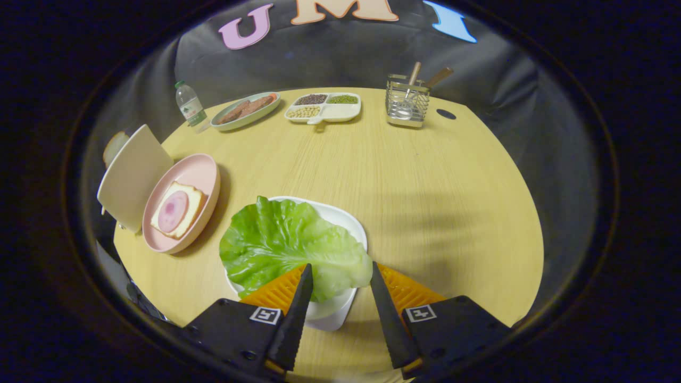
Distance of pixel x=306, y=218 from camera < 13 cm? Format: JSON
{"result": false}
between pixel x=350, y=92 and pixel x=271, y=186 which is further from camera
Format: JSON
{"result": "pixel x=350, y=92"}
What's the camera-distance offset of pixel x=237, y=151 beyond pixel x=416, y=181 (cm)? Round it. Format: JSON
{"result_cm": 6}
